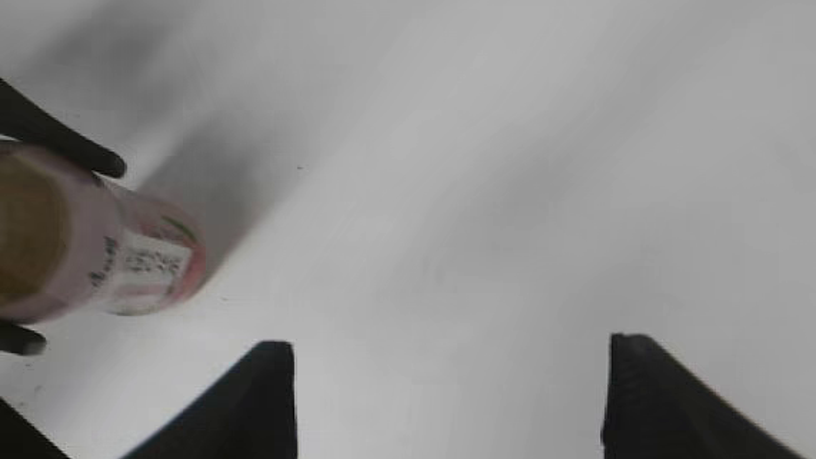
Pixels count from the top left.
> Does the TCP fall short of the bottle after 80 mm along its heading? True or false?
true
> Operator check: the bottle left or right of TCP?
left
